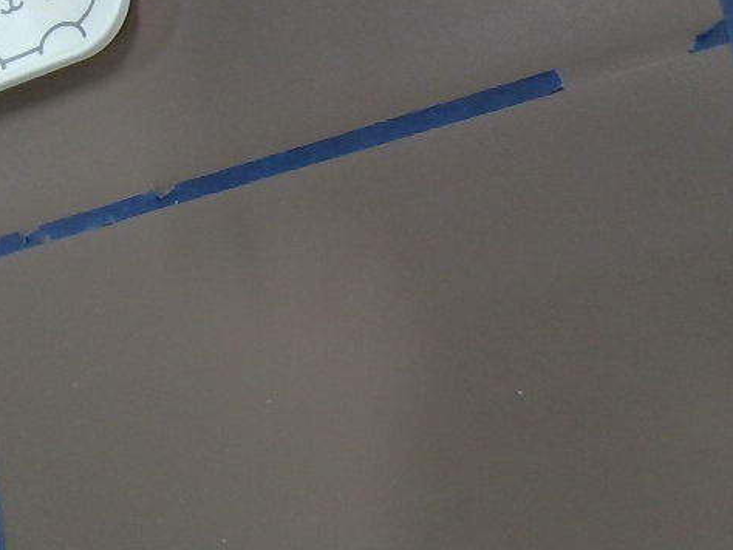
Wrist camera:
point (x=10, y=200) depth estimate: 37.4 cm
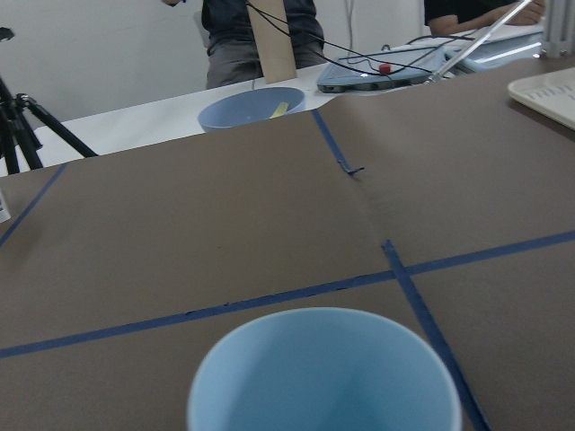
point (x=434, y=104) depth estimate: 56.2 cm
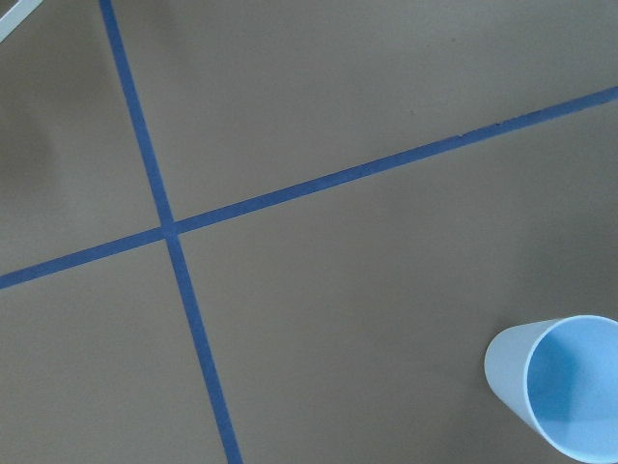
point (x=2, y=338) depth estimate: 32.4 cm
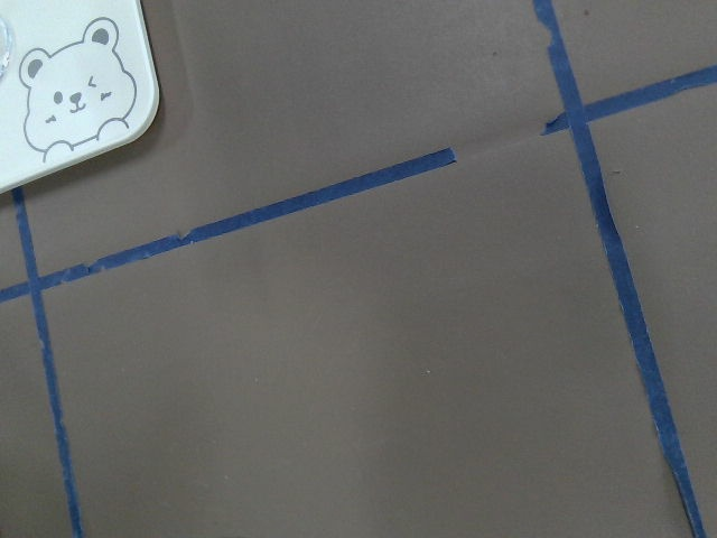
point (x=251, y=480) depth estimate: 34.3 cm
